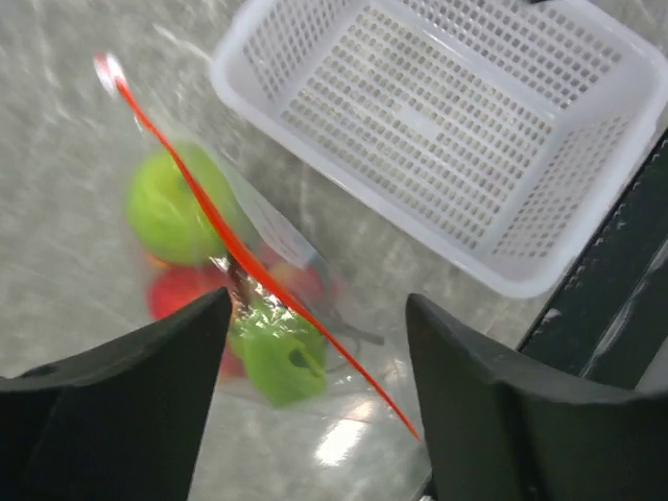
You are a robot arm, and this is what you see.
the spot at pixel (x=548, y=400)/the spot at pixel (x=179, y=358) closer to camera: the spot at pixel (x=548, y=400)
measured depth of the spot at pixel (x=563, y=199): 37.6 cm
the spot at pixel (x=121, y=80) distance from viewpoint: 45.0 cm
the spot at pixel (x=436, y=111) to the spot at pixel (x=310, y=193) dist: 17.0 cm
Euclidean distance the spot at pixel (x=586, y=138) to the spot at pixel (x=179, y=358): 44.4 cm
